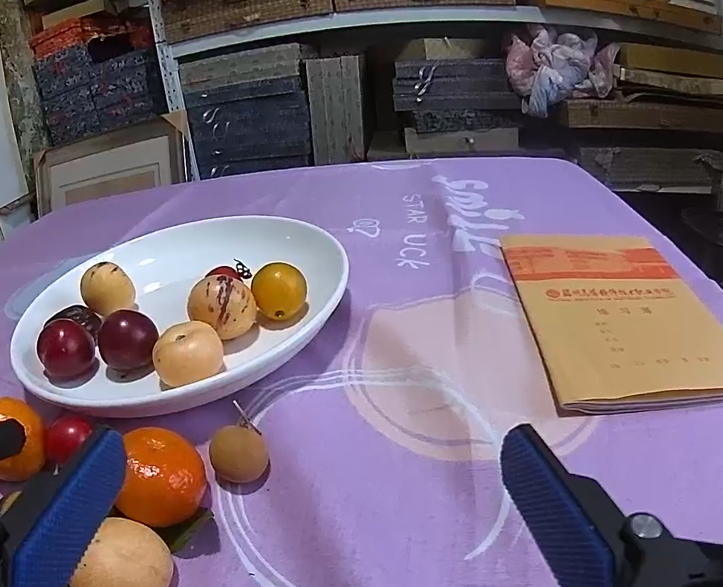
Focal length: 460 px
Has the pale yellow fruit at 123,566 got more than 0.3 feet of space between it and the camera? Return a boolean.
True

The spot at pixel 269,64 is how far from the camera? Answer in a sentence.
Along the camera's viewing axis, the spot at pixel 269,64 is 4.1 feet out.

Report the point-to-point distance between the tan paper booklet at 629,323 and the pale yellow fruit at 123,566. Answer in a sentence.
The actual distance between the tan paper booklet at 629,323 and the pale yellow fruit at 123,566 is close to 1.0 feet.

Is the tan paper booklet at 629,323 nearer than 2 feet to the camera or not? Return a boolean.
True

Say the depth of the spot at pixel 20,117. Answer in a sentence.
The spot at pixel 20,117 is at a depth of 4.1 feet.

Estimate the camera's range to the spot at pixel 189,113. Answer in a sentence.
Looking through the camera, the spot at pixel 189,113 is about 4.4 feet away.

